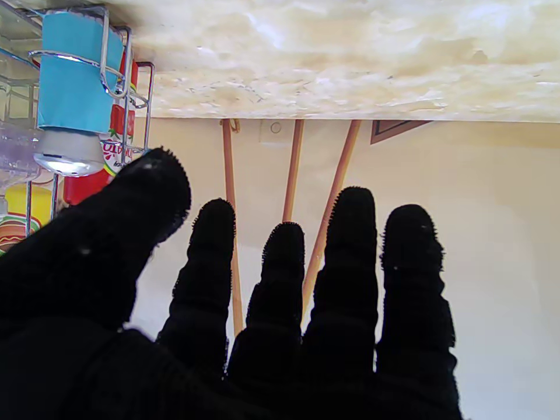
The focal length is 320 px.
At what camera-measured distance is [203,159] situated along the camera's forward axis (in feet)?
1.456

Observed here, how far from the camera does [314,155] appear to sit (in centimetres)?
40.8

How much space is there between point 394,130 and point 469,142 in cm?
7.6

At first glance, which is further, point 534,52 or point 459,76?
point 459,76

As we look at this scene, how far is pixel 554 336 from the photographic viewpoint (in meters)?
0.331

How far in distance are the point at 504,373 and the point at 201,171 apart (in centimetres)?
41.4

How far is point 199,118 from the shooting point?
0.445m

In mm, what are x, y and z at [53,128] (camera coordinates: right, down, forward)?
(-129, -47, 170)

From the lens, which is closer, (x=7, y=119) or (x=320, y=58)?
(x=7, y=119)

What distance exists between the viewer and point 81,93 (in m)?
0.170

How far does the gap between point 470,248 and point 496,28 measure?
0.242 m

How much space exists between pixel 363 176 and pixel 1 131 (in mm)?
341

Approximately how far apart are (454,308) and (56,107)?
0.396 metres

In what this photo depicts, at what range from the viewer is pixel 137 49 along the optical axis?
0.735ft

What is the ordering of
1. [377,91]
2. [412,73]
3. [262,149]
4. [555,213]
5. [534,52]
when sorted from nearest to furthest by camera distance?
[534,52] < [412,73] < [377,91] < [555,213] < [262,149]

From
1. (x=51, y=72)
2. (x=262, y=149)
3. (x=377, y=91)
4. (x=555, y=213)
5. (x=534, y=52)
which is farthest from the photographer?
(x=262, y=149)

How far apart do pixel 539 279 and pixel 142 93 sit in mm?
442

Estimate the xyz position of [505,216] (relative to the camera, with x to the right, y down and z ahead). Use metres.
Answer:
(0.230, 0.007, 0.350)

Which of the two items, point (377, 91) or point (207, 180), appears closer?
point (377, 91)

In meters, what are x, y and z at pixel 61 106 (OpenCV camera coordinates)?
(-0.123, -0.058, 0.167)

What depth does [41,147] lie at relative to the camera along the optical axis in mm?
169

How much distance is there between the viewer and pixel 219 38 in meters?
0.203

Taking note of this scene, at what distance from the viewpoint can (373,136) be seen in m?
0.388
